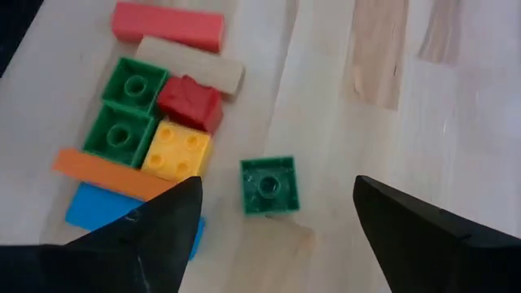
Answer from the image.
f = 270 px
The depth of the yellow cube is 15.3 cm.
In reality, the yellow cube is 3.3 cm wide.
